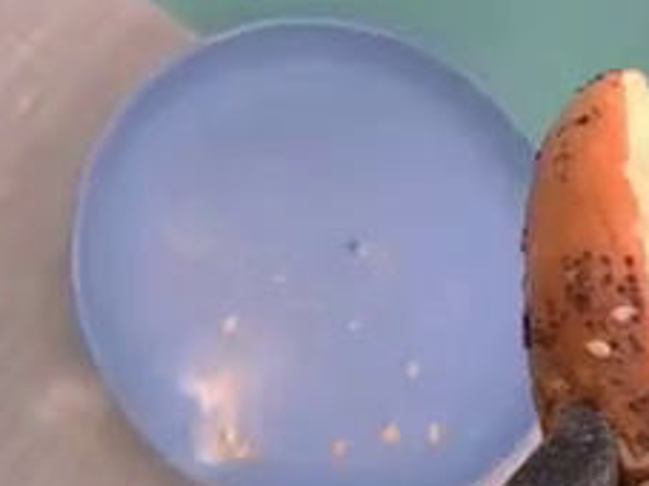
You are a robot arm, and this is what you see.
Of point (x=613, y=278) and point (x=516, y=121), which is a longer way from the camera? point (x=516, y=121)
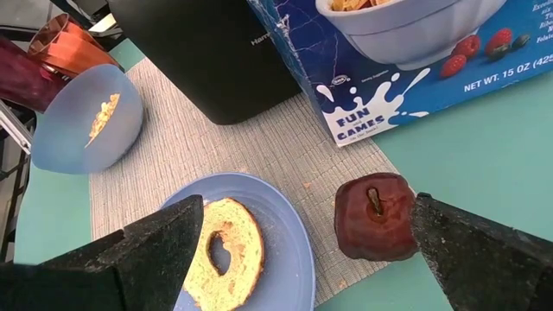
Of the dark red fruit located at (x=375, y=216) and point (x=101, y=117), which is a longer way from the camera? point (x=101, y=117)
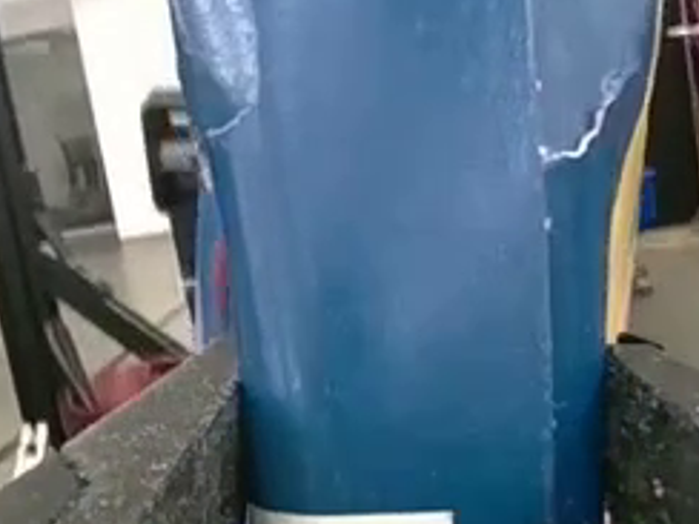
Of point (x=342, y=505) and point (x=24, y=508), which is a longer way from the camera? point (x=342, y=505)
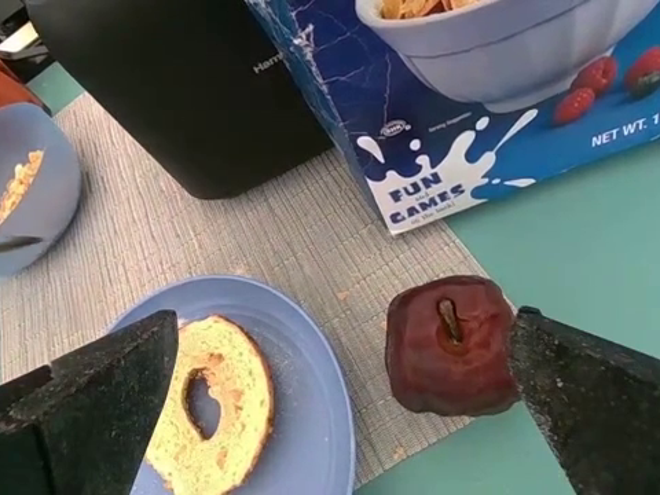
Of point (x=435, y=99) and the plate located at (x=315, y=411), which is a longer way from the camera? the plate located at (x=315, y=411)
